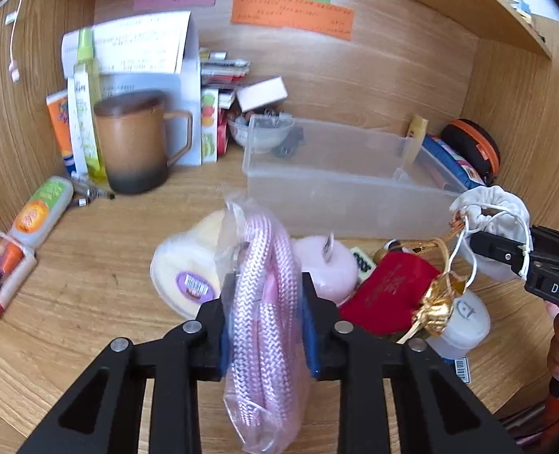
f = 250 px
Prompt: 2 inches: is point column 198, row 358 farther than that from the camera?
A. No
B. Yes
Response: B

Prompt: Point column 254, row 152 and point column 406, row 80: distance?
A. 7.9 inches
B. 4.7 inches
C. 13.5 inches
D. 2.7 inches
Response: C

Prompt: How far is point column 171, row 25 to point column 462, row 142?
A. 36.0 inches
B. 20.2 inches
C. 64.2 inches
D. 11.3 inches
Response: B

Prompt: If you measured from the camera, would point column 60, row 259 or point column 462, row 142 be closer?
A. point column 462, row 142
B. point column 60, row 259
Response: B

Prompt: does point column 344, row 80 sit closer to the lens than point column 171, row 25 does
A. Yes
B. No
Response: B

